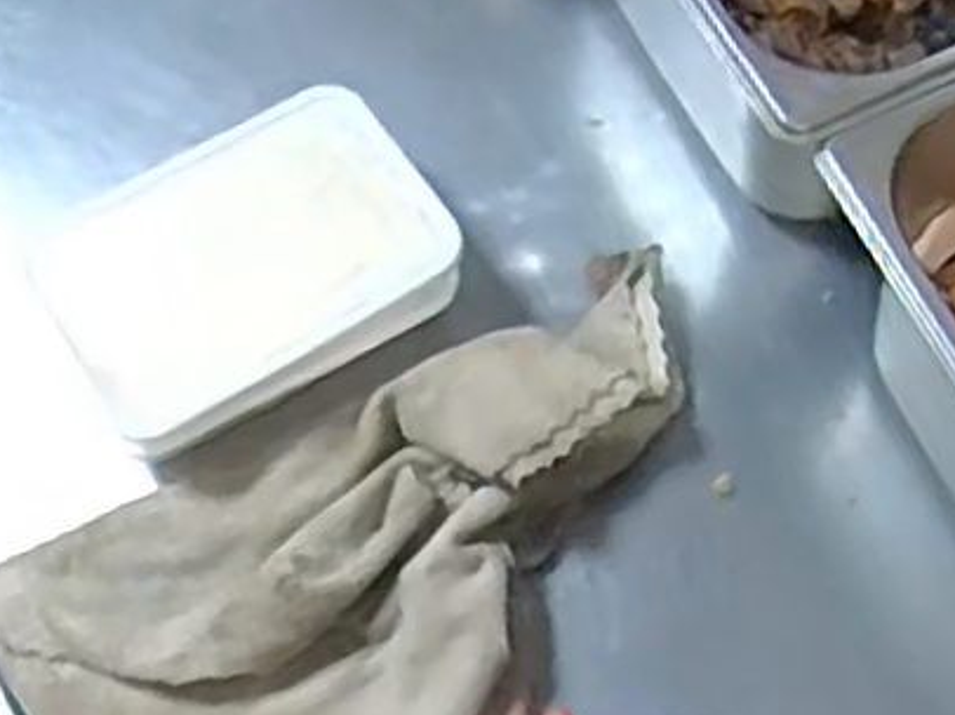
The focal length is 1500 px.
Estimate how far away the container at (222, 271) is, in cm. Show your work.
Opposite edges: (74, 357), (423, 175)
Physical size ~ 17.4 cm
Size in the image = sqrt((423 - 74)**2 + (357 - 175)**2) = 394 px
Distance from the camera = focal length * physical size / size in the image = 1500 * 17.4 / 394 = 66.2 cm
